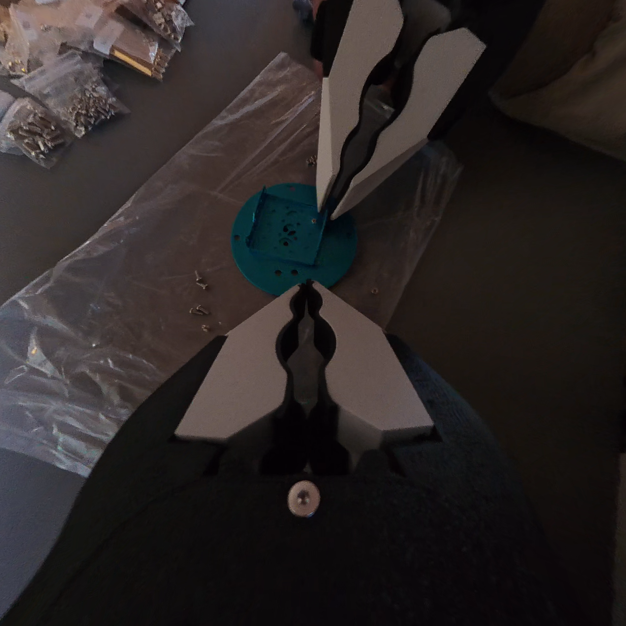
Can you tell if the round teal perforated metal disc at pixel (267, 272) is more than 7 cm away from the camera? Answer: Yes.
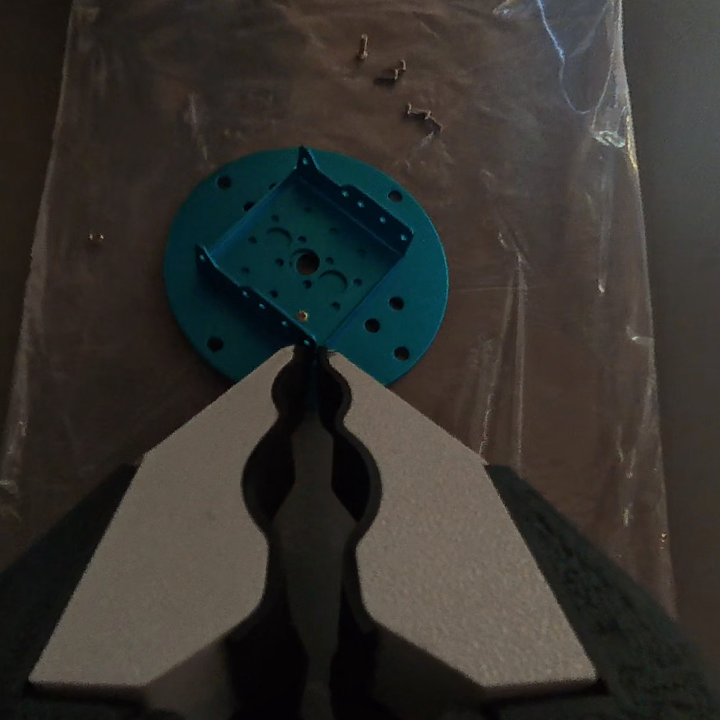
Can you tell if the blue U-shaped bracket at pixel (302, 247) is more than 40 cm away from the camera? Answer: No.
